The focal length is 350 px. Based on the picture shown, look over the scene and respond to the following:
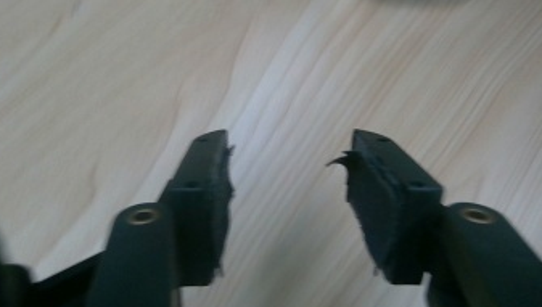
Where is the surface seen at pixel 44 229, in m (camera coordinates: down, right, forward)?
(0.033, -0.100, 0.150)

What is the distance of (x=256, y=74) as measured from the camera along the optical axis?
189 mm

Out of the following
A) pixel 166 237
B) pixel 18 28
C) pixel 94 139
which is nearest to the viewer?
pixel 166 237

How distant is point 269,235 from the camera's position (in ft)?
0.47

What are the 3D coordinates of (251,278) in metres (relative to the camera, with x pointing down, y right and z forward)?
(0.050, -0.008, 0.136)

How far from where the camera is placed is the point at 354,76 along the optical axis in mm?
185

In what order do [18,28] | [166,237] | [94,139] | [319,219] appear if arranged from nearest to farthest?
[166,237]
[319,219]
[94,139]
[18,28]

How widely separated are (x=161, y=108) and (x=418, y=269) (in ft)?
0.47

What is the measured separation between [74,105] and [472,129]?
20.0 cm

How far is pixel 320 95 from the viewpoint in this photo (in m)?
0.18

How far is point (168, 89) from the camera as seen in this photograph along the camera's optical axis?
18.7 centimetres

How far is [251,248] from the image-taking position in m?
0.14

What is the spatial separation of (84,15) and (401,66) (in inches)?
7.65

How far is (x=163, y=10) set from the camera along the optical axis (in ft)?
0.72

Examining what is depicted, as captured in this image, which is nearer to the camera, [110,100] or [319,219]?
[319,219]

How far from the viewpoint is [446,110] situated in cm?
17.1

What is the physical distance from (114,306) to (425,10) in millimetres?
218

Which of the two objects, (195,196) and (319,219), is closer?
(195,196)

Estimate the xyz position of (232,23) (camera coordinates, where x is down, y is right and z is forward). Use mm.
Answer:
(-78, -23, 210)

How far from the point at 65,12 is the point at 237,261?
0.20 m

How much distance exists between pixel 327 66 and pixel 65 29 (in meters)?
0.16

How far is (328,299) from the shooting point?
0.13 meters

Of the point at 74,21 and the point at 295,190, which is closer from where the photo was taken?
the point at 295,190
